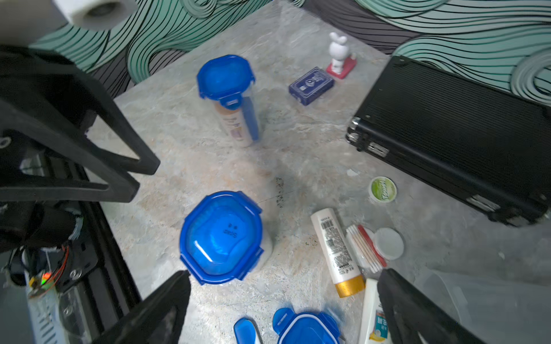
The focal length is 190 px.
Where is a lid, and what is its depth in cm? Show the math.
Position in the image: (221, 237)
Edge pixels: (180, 238), (261, 236)
Size in the image = √((261 - 180)² + (238 - 236)²) = 81 px
Actual size ≈ 8.6 cm
Distance from the camera = focal length × actual size / size in the image = 190 × 8.6 / 81 = 20.2 cm
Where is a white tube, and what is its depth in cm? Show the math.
Position in the image: (347, 278)
Edge pixels: (324, 256), (348, 248)
Size in the image = √((348 - 324)² + (256 - 248)²) = 25 px
Actual size ≈ 3.8 cm
Distance from the camera = focal length × actual size / size in the image = 190 × 3.8 / 25 = 28.9 cm
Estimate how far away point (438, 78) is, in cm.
38.0
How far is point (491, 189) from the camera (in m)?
0.284
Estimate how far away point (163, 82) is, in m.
0.522
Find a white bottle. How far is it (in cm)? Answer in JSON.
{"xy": [374, 330], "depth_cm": 27.5}
